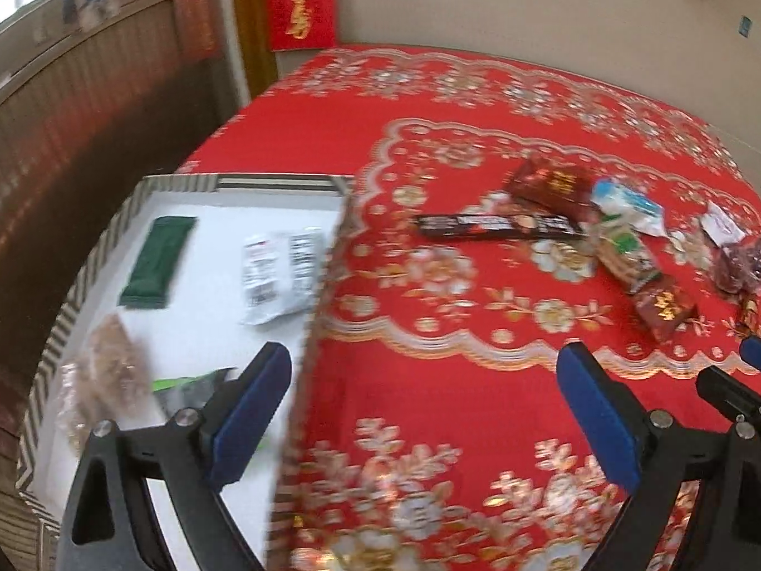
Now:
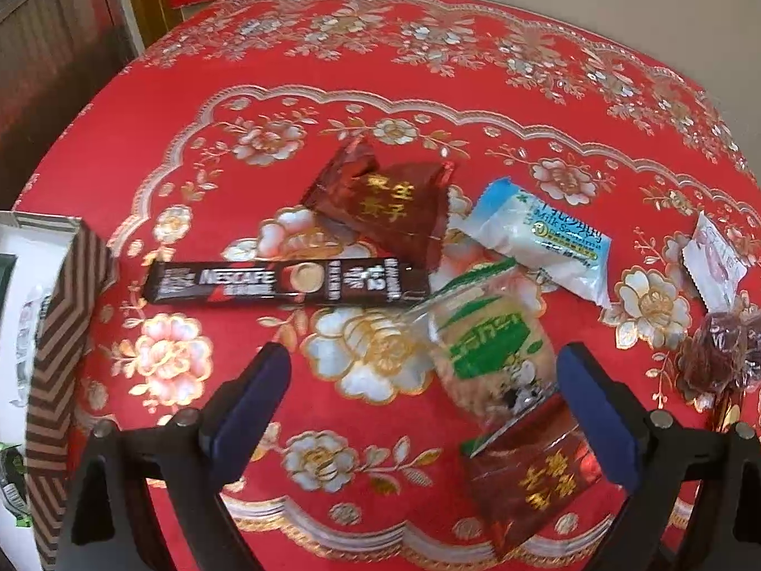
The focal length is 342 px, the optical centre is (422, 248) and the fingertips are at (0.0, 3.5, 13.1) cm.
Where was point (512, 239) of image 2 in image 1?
[619, 205]
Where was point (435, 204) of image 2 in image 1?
[583, 186]
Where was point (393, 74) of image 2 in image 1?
[515, 121]
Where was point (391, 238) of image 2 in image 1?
[560, 205]
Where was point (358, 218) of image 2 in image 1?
[548, 192]
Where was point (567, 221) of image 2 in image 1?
[641, 199]
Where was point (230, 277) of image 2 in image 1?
[478, 220]
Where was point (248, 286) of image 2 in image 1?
[493, 224]
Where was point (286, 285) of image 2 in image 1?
[518, 224]
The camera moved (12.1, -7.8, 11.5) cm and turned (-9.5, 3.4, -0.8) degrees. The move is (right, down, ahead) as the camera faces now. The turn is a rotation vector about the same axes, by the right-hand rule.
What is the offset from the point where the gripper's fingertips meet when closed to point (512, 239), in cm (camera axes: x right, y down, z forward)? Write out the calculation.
Match in image 1: (619, 205)
Lens distortion: too large to triangulate
Estimated depth ~ 16.0 cm
Right of the camera ~ 4.4 cm
Down from the camera ~ -0.4 cm
From the fingertips = (right, down, depth) - fingertips = (4.4, -0.4, 16.0) - (0.0, 3.5, 13.1) = (4.4, -3.9, 2.9) cm
Is that point where the fingertips would close? no
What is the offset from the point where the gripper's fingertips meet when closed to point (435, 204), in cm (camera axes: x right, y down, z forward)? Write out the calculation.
Match in image 1: (583, 186)
Lens distortion: too large to triangulate
Estimated depth ~ 15.1 cm
Right of the camera = (x - centre x) * depth / focal length = (435 - 422) * 15.1 / 342 = 0.6 cm
Down from the camera = (y - centre y) * depth / focal length = (204 - 248) * 15.1 / 342 = -1.9 cm
From the fingertips = (right, down, depth) - fingertips = (0.6, -1.9, 15.1) - (0.0, 3.5, 13.1) = (0.6, -5.4, 2.0) cm
Is that point where the fingertips would close? no
